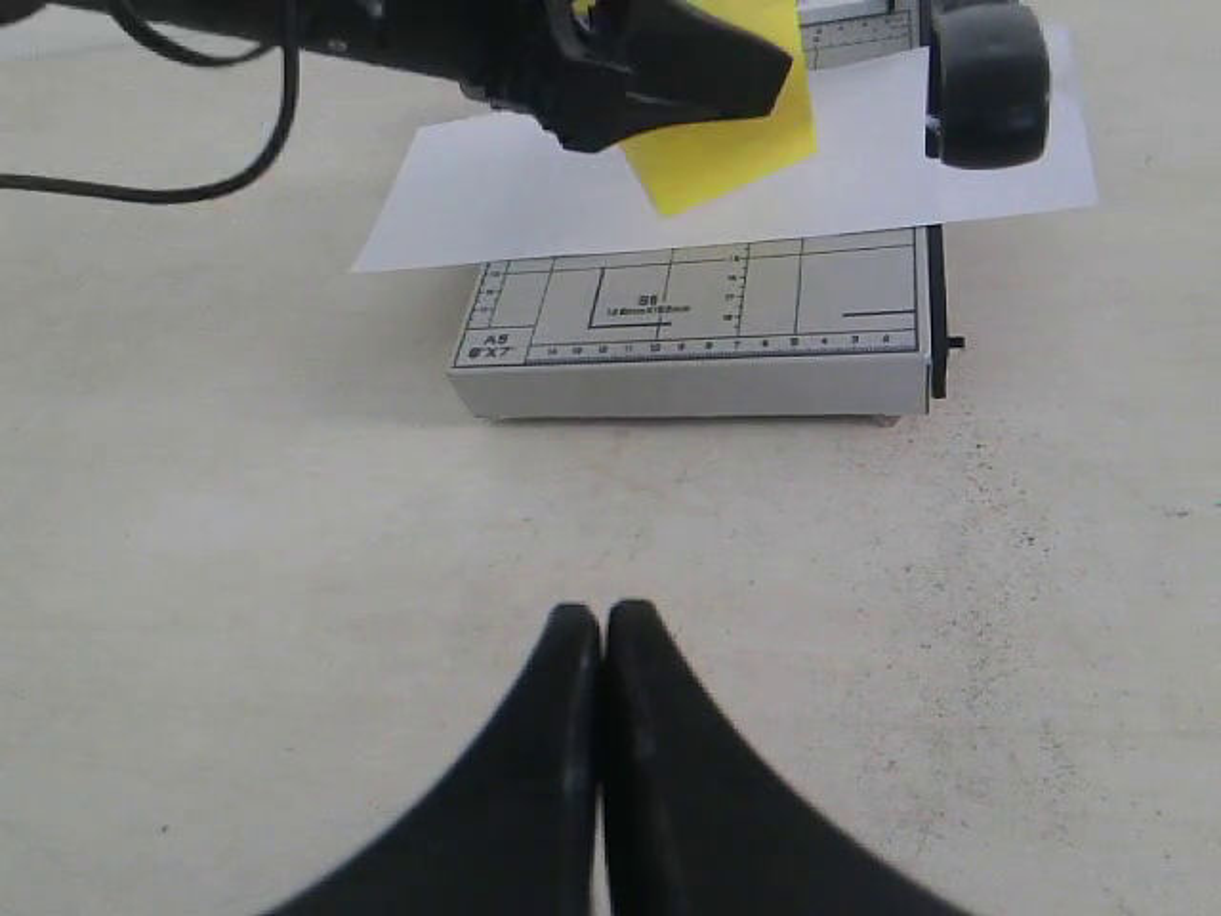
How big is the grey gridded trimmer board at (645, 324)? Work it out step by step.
True size: about 17.7 cm
Edge pixels: (464, 326), (931, 322)
Apparent size = sqrt((931 - 464)^2 + (326 - 322)^2) = 467 px
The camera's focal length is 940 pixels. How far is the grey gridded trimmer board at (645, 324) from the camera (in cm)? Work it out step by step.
Depth = focal length * true size / apparent size = 940 * 17.7 / 467 = 35.6 cm
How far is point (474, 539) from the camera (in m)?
0.360
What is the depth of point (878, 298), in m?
0.329
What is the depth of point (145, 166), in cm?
60.6
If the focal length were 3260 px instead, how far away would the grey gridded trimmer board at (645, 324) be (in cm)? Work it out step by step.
Depth = focal length * true size / apparent size = 3260 * 17.7 / 467 = 123.6 cm
